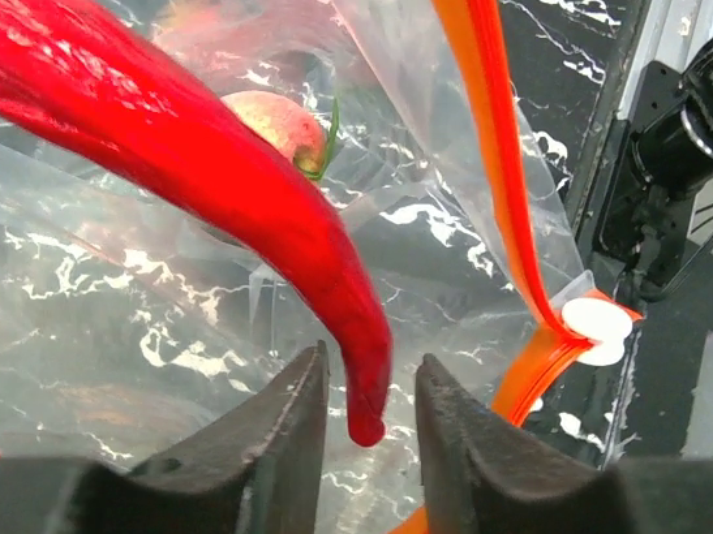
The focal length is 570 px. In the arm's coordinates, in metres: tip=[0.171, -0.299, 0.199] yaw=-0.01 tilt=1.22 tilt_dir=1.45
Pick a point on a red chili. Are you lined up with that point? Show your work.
Red chili: at (5, 38)
Going straight down, the gripper lands at: (369, 365)
Gap right in the image: about -0.070 m
Gap up in the image: about 0.028 m
Image right, in the arm's axes = (cos(yaw), sin(yaw)) = (cos(-0.01), sin(-0.01)) = (1.000, -0.010)
Image up, in the arm's axes = (-sin(yaw), cos(yaw)) = (0.010, 1.000)
Move = gap right * image right + gap up * image up = -0.070 * (1.000, -0.010) + 0.028 * (0.010, 1.000) = (-0.070, 0.029) m
New position = tip + move = (0.171, -0.299) + (-0.070, 0.029) = (0.101, -0.270) m
Length of the move = sqrt((-0.070)^2 + 0.029^2) = 0.076 m
Lined up (within 0.02 m)? 0.076 >= 0.02, so no
